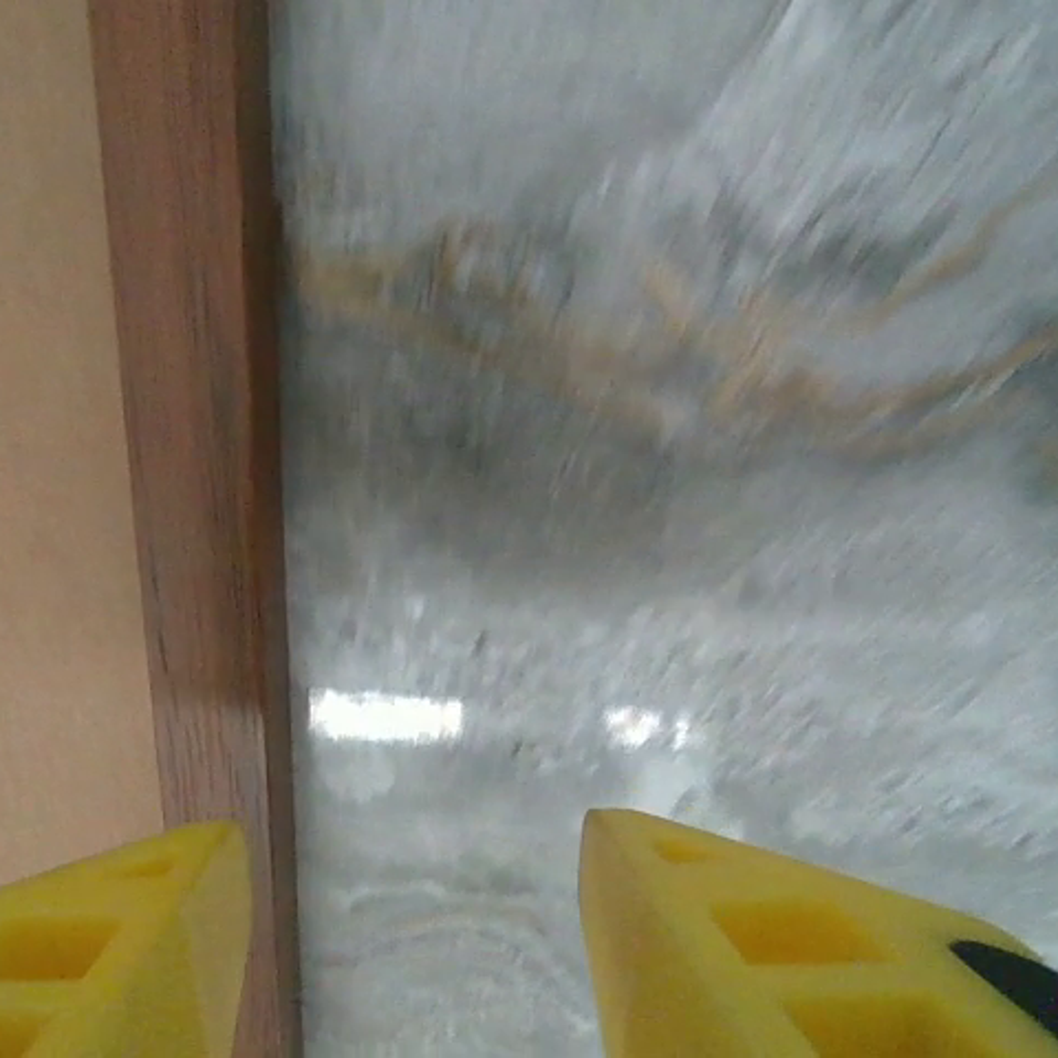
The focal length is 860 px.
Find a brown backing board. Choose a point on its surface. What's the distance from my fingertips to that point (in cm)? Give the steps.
Where the fingertips would meet: at (415, 855), depth: about 9.3 cm
Brown backing board: at (179, 65), depth: about 9.0 cm
Forward = object depth - fingertip depth = 9.0 - 9.3 = -0.3 cm
Right of the fingertips: about -2.5 cm
Down from the fingertips: about -8.5 cm
Straight-line distance = sqrt(forward^2 + right^2 + down^2) = sqrt((-0.3)^2 + (-2.5)^2 + (-8.5)^2) = 8.9 cm
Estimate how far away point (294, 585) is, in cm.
12.0
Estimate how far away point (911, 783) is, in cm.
12.4
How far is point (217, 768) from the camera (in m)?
0.117
